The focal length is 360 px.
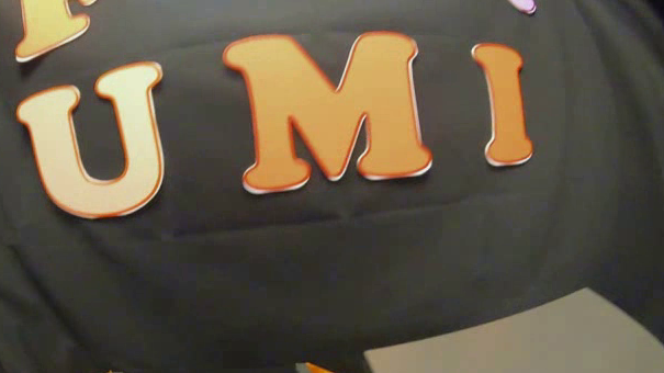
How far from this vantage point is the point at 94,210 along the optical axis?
572 millimetres

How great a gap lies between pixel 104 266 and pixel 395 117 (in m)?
0.66

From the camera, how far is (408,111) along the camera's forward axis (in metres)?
0.66

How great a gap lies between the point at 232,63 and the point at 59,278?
62.4 cm

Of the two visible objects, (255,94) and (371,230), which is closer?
(255,94)

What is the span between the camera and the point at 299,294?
2.201 feet

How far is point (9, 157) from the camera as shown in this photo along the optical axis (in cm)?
52.4

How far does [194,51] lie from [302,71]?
0.639 ft

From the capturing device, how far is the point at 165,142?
57.9 centimetres

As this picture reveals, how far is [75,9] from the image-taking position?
0.52 meters

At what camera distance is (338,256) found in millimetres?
675

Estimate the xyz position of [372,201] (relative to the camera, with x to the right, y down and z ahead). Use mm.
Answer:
(77, 29, 672)

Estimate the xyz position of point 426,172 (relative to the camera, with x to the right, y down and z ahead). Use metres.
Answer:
(0.185, -0.034, 0.684)

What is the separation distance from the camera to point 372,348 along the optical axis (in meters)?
0.72

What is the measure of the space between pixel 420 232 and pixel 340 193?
190mm

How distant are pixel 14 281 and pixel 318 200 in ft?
2.28

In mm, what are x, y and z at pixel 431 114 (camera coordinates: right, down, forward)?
(201, -159, 672)

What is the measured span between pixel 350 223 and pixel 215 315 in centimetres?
33.9

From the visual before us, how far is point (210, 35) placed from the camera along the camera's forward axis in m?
0.58

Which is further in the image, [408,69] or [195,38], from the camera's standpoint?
[408,69]
